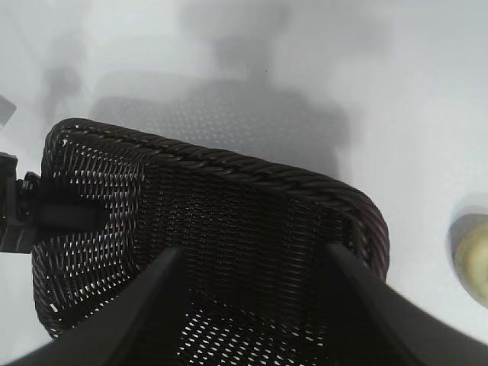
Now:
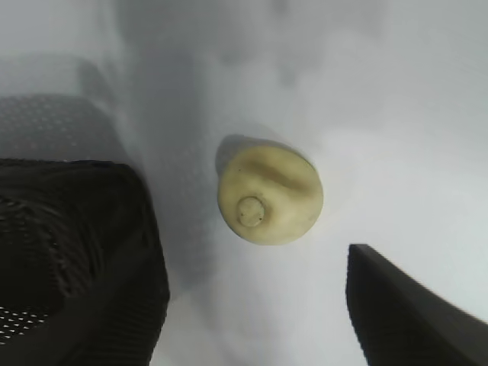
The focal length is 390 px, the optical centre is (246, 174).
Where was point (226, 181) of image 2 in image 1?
[477, 240]
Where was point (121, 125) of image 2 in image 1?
[362, 167]
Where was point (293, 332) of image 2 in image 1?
out of view
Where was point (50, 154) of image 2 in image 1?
hidden
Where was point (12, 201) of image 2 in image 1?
[349, 198]
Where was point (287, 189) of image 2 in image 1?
out of view
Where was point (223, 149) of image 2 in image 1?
[461, 213]
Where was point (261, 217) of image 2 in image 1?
out of view
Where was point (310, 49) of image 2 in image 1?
out of view
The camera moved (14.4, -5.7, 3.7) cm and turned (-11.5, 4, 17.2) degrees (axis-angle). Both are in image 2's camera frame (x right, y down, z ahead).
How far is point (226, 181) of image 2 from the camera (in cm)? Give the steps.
In image 1: (477, 240)
Lens distortion: small
Without the rotation = (477, 240) rotated by (11.5, -4, -17.2) degrees = (440, 97)
Shift in x = 440 - 226 = 214 px
Pixels from centre = 440 - 246 = 194 px
Depth = (focal length * move right - pixels from centre * move ahead) / shift = (390 * 14.4 - 194 * 3.7) / 214 = (5616 - 717.8) / 214 = 4898.2 / 214 = 22.9 cm
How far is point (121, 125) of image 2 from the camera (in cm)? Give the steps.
In image 1: (362, 167)
Lens distortion: small
Without the rotation = (362, 167) rotated by (11.5, -4, -17.2) degrees = (317, 58)
Shift in x = 317 - 121 = 196 px
Pixels from centre = 317 - 246 = 71 px
Depth = (focal length * move right - pixels from centre * move ahead) / shift = (390 * 14.4 - 71 * 3.7) / 196 = (5616 - 262.7) / 196 = 5353.3 / 196 = 27.3 cm
